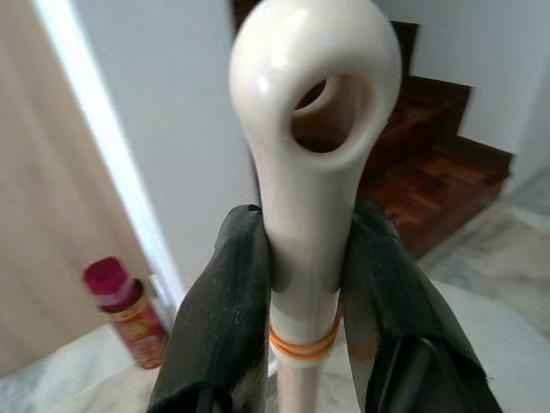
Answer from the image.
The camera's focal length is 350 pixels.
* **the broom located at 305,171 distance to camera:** 0.064 m
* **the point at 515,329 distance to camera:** 0.875 m
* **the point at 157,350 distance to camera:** 0.885 m
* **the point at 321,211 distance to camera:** 0.071 m
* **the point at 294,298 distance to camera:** 0.090 m
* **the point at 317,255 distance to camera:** 0.080 m
